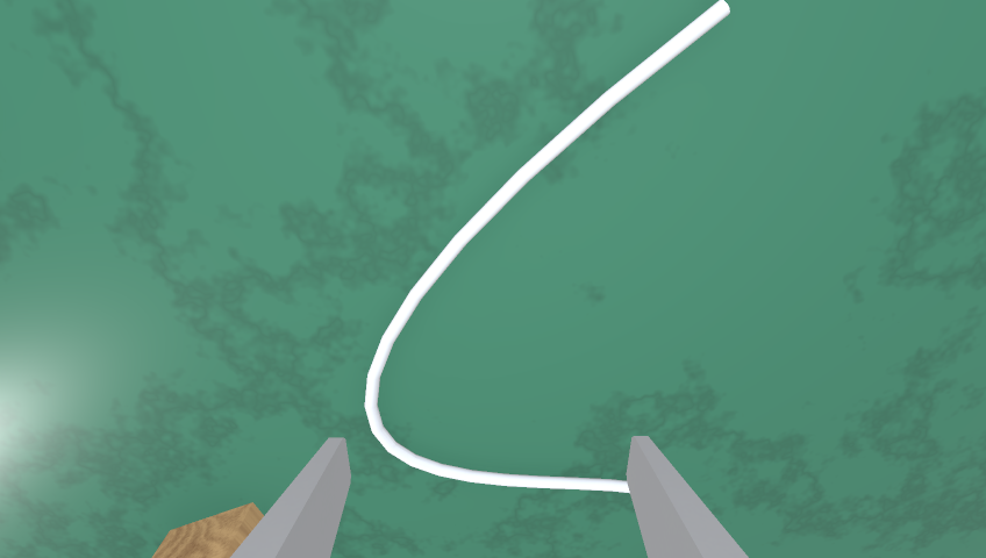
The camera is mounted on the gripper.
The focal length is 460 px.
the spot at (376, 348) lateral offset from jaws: left 44 mm
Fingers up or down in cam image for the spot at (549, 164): up
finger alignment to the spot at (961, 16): right 147 mm / up 94 mm
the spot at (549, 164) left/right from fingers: right 20 mm
